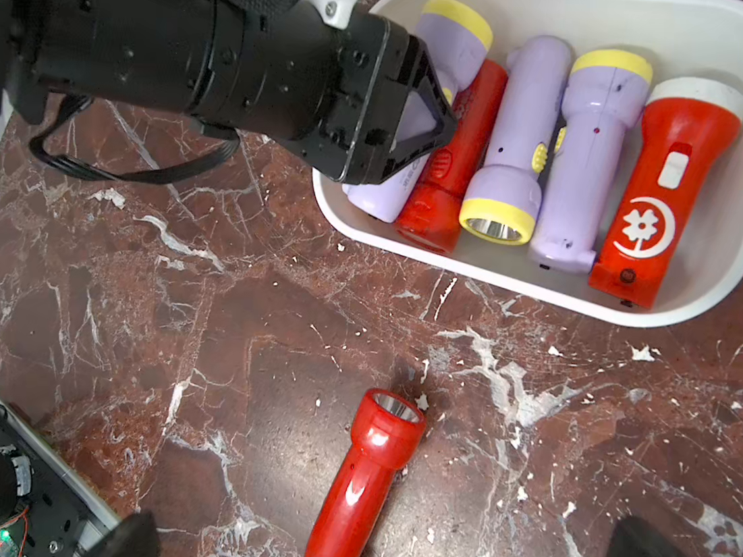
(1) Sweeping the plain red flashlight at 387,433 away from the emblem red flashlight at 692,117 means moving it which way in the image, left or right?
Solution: Left
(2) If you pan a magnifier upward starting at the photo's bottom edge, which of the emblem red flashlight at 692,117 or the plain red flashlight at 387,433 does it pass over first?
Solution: The plain red flashlight
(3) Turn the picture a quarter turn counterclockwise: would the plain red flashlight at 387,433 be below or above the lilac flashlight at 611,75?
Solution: Below
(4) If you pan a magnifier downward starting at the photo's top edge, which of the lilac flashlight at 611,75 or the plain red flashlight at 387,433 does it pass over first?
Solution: The lilac flashlight
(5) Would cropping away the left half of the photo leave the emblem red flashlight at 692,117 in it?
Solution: Yes
